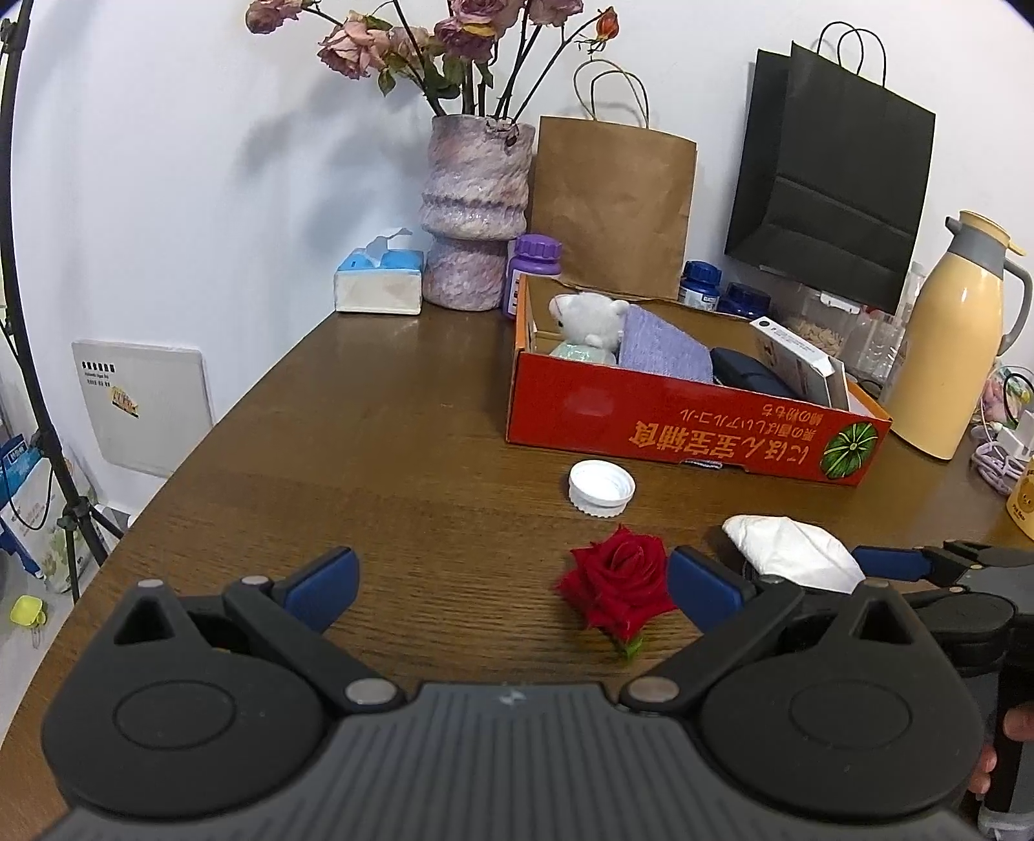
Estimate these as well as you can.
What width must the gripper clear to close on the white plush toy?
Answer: 6.0 cm
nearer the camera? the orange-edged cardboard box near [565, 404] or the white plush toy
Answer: the orange-edged cardboard box
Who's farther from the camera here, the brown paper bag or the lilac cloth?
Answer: the brown paper bag
